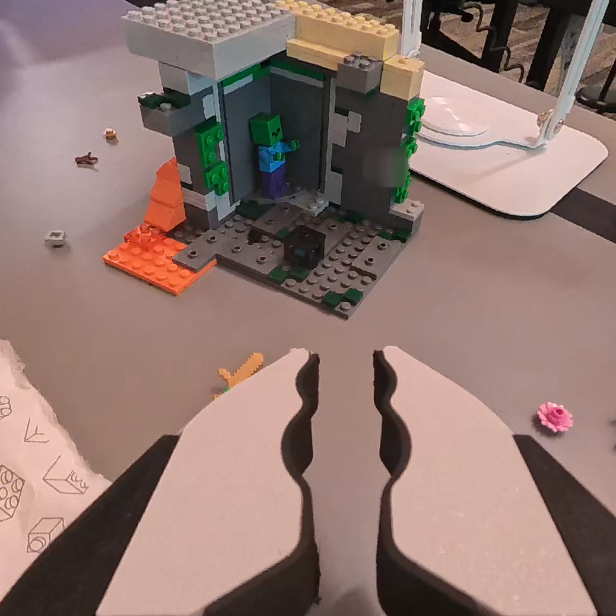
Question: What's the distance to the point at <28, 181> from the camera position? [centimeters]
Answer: Close to 32.2 centimeters.

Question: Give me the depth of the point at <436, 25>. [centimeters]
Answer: It's 232.1 centimeters away.

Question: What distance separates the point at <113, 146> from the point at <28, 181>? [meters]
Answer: About 0.062 meters apart.

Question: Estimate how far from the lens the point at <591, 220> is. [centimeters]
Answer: The point at <591, 220> sits about 32.3 centimeters away.

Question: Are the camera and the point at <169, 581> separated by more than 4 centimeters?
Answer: Yes

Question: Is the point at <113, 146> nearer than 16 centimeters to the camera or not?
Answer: No

